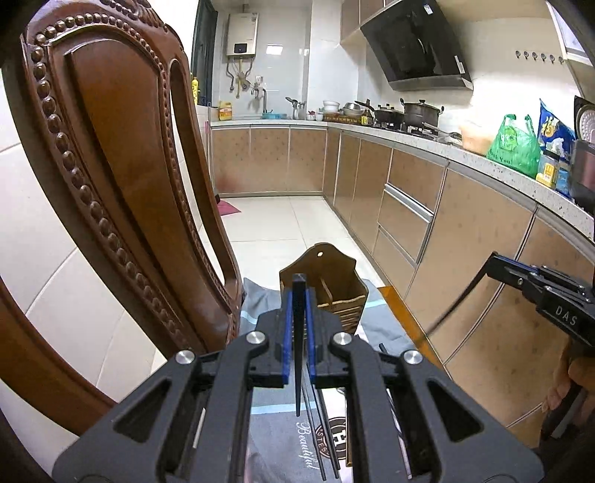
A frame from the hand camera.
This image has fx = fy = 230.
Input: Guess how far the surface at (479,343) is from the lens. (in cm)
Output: 52.4
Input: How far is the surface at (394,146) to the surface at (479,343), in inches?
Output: 37.9
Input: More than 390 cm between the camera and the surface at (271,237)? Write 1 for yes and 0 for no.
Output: 0
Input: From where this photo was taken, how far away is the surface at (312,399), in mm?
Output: 322
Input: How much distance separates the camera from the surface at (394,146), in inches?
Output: 40.4
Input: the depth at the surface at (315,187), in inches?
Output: 93.4
